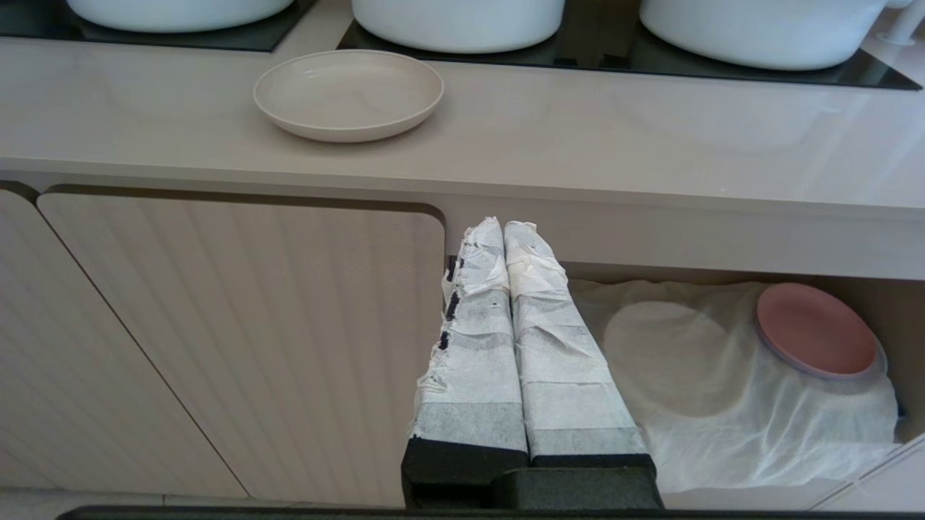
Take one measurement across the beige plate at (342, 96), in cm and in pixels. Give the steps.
True size ≈ 19.3 cm
Endpoints: (254, 96), (441, 96)
Apparent size = 441 - 254 = 187 px
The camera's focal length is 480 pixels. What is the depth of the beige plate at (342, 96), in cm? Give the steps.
Distance = focal length × true size / apparent size = 480 × 19.3 / 187 = 49.5 cm
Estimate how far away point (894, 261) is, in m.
0.498
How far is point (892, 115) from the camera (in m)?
0.574
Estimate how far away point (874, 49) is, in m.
0.736
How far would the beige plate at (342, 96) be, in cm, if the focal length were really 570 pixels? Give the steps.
Distance = focal length × true size / apparent size = 570 × 19.3 / 187 = 58.8 cm
